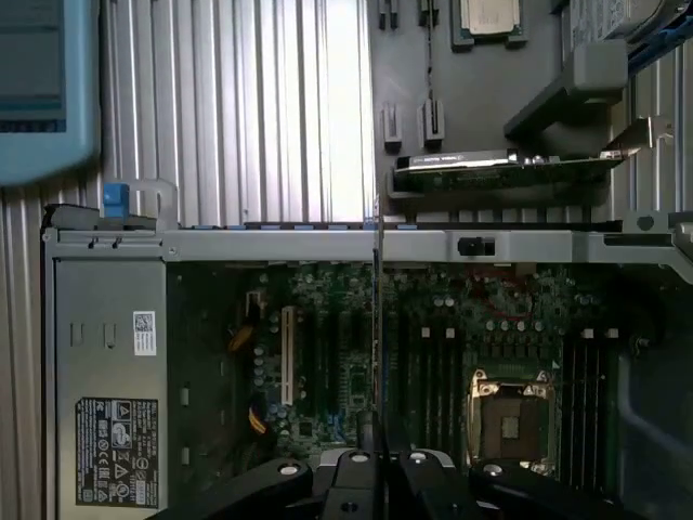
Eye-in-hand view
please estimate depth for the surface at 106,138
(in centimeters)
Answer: About 40.9 centimeters
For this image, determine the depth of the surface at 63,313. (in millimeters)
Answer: About 245 millimeters
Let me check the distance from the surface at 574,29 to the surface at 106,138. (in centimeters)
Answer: About 43.2 centimeters
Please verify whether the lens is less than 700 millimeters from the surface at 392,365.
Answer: Yes
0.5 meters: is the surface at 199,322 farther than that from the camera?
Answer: No
